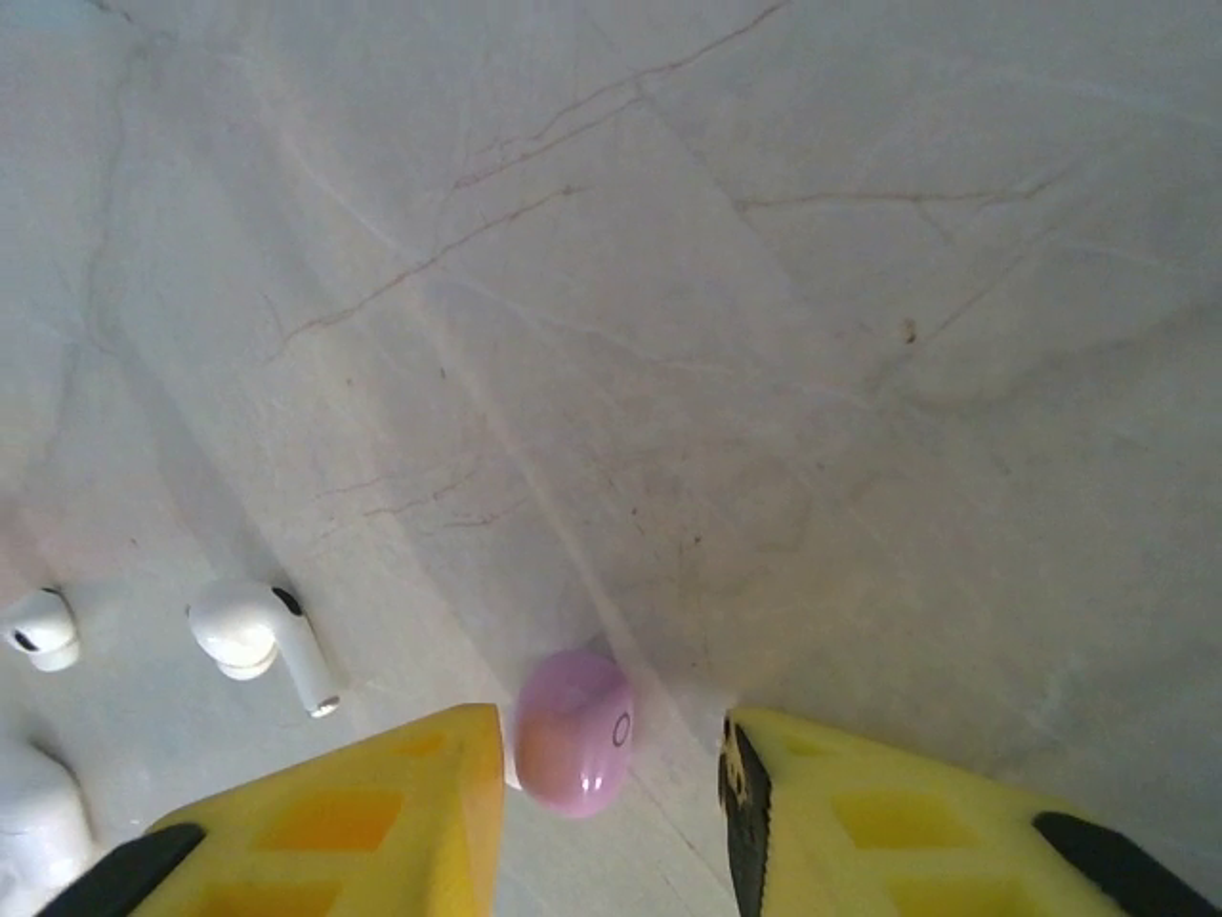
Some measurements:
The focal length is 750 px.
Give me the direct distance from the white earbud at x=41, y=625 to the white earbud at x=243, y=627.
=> 114 mm
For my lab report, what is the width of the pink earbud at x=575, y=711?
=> 15 mm
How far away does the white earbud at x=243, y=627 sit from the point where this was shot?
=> 138 mm
